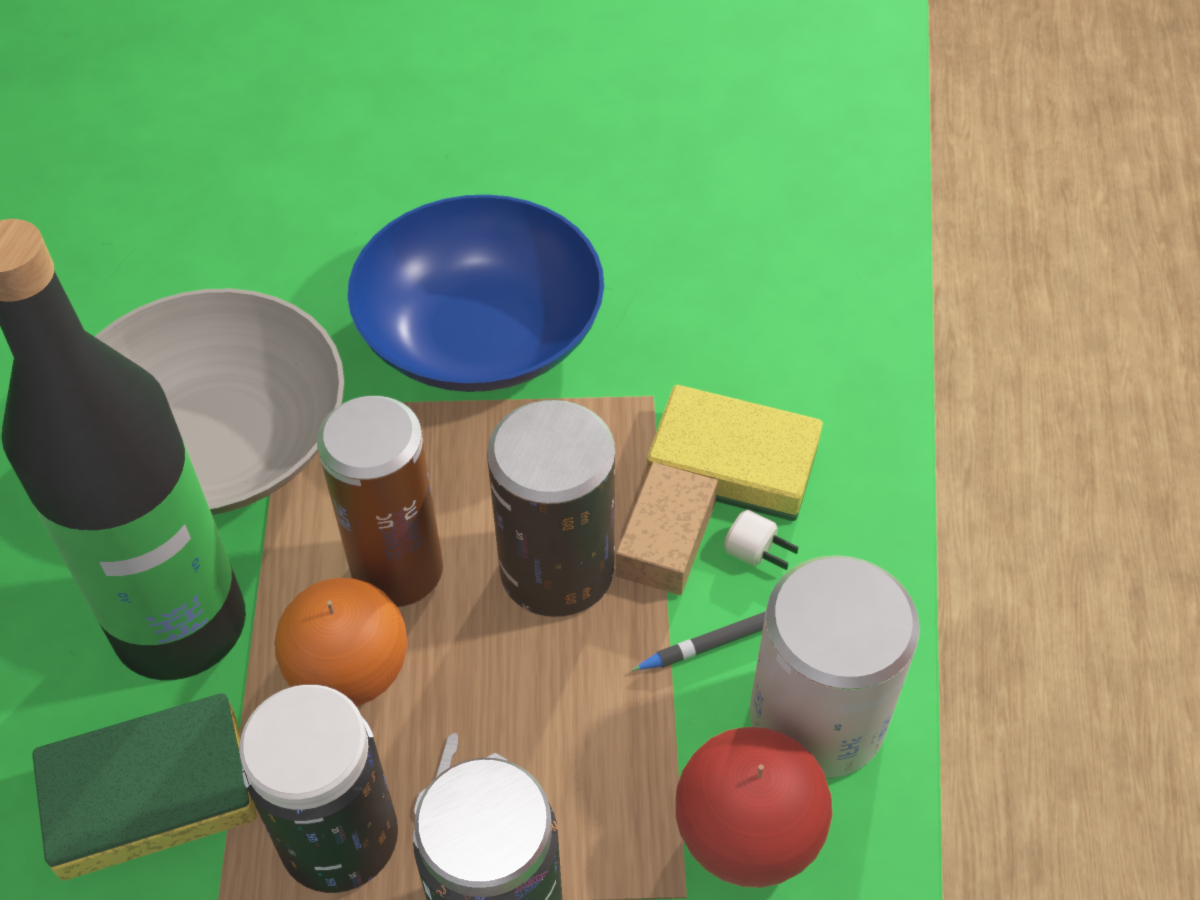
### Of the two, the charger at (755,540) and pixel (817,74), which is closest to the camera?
the charger at (755,540)

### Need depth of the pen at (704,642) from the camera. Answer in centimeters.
81cm

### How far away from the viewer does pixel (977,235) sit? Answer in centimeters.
219cm

